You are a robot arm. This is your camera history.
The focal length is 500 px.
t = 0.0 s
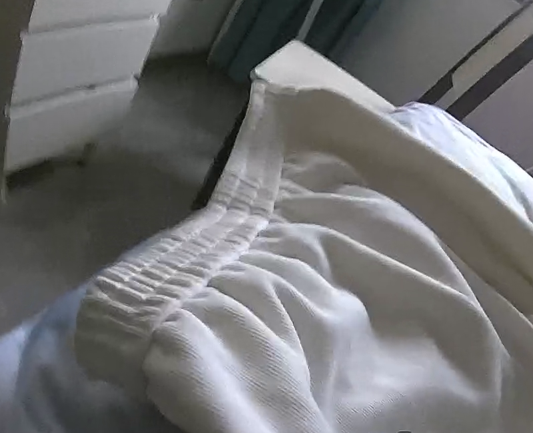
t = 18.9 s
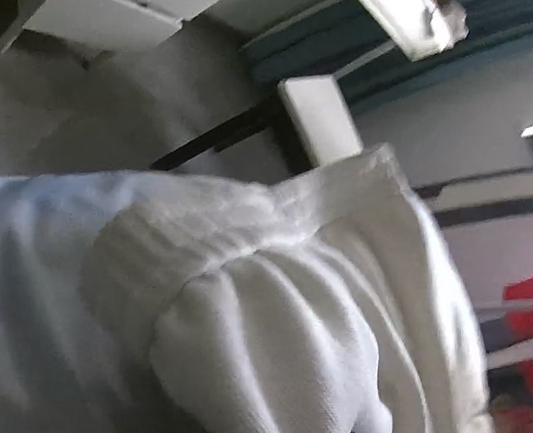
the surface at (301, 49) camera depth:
188.8 cm
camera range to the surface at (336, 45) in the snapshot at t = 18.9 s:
181.8 cm
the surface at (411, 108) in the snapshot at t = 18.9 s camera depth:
185.8 cm
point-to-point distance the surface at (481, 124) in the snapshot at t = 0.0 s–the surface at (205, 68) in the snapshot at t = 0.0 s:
107.9 cm
